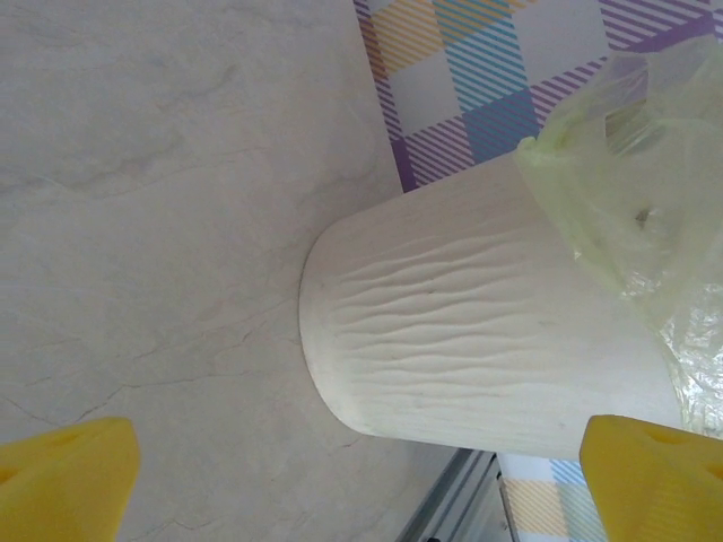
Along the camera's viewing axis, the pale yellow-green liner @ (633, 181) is 22.2 cm out.
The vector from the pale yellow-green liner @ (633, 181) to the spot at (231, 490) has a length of 30.3 cm.
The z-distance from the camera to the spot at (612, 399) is 23.3 cm.
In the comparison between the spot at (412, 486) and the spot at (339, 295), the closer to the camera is the spot at (339, 295).
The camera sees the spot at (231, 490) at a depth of 29.4 cm.
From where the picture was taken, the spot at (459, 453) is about 56.4 cm away.
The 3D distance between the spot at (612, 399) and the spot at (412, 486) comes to 29.2 cm.
